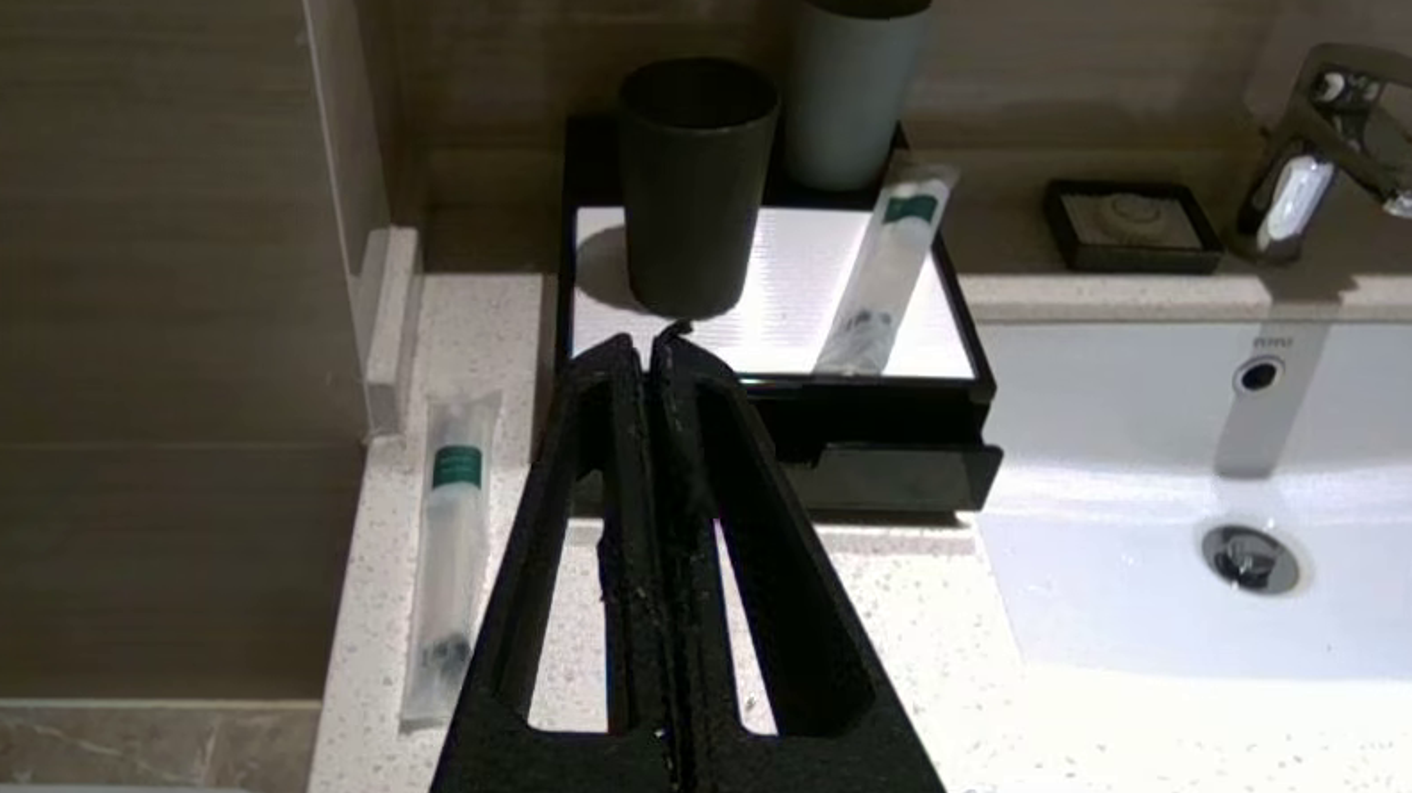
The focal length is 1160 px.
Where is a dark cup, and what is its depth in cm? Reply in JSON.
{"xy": [694, 100], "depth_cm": 56.0}
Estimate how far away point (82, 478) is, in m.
0.65
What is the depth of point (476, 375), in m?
0.67
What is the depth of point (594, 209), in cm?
67.1
